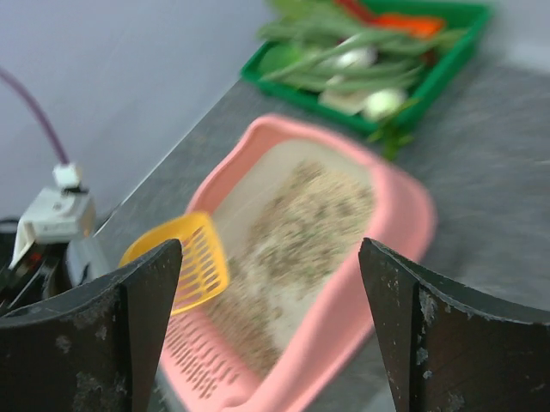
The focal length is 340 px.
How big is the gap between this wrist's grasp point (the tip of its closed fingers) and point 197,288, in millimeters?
227

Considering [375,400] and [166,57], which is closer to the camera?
[375,400]

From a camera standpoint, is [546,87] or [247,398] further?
[546,87]

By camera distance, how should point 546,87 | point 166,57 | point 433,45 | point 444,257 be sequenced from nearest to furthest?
point 444,257 < point 546,87 < point 433,45 < point 166,57

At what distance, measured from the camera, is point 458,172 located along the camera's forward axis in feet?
1.452

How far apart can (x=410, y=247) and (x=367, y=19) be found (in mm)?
443

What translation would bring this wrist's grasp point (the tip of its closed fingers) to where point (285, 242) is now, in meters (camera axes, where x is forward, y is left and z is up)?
(0.355, -0.021, -0.036)

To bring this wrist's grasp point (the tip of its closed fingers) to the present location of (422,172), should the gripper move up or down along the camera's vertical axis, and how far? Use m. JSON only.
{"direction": "up", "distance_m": 0.065}

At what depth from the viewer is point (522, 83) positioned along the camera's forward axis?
45.6cm

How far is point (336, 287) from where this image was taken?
0.989ft

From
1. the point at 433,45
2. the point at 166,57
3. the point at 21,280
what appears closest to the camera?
the point at 21,280

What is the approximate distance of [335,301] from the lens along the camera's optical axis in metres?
0.304

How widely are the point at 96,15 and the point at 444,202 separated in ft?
2.220

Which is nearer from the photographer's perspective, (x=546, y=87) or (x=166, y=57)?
(x=546, y=87)

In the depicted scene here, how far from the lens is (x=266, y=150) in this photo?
1.646 feet

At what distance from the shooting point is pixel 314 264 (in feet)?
1.535

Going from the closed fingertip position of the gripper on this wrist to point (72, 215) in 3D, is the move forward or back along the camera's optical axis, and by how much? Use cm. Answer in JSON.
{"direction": "forward", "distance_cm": 13.1}

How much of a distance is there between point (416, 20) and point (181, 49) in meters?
0.476

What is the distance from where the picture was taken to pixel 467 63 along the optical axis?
511 millimetres

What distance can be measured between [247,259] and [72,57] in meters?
0.509

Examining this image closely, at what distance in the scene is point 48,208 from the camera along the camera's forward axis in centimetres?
28.0

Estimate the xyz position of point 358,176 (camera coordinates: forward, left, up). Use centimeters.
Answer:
(47.7, -12.1, 4.3)

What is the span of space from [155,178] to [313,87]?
1.309 feet

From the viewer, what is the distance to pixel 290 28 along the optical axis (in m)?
0.627

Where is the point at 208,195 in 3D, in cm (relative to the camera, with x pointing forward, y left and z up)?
(46.6, 9.0, 1.6)

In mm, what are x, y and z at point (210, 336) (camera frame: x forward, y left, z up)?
(413, 77, -160)

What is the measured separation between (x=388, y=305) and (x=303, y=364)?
0.228 meters
